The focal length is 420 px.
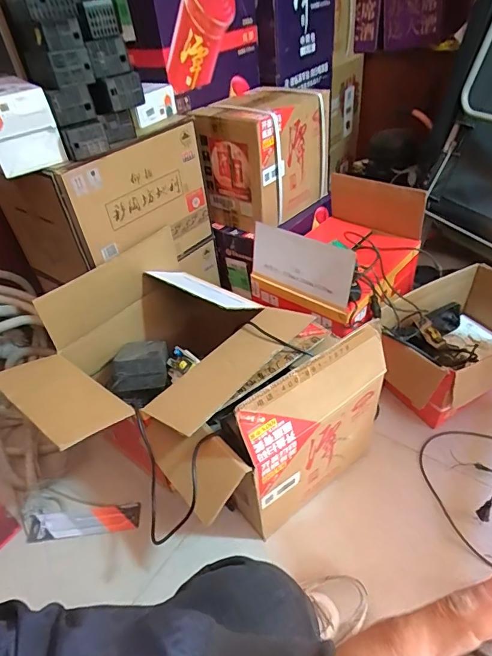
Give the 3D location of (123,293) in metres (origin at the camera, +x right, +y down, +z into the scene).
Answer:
(-0.284, -0.080, 0.968)

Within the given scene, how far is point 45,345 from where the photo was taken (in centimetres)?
125.9

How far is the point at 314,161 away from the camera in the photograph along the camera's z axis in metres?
1.168

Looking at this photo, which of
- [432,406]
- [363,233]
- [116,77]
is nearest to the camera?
[116,77]

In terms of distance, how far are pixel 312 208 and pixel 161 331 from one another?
565 mm

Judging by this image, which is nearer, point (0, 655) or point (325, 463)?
point (0, 655)

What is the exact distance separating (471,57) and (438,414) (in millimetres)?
934

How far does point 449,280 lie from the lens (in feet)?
3.692

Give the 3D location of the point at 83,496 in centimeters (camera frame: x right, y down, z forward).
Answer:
(-37.5, 38.9, 96.6)

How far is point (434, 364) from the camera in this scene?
893 millimetres

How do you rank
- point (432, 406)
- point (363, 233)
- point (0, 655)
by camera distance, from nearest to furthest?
point (0, 655), point (432, 406), point (363, 233)

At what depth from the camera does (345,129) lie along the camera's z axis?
1.698 metres

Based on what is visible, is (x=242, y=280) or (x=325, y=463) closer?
(x=325, y=463)

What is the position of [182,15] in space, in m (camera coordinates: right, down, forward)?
(-0.148, -0.731, 0.977)

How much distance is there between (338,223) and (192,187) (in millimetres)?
433

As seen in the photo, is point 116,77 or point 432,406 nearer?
point 116,77

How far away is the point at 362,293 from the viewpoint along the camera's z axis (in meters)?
0.966

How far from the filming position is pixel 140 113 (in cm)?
94.5

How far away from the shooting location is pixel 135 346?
1.010 m

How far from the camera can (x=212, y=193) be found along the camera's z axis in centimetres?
114.0

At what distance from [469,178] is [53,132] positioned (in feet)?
3.649

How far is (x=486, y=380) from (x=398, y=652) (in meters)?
0.859

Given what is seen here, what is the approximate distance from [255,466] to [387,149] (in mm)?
1257
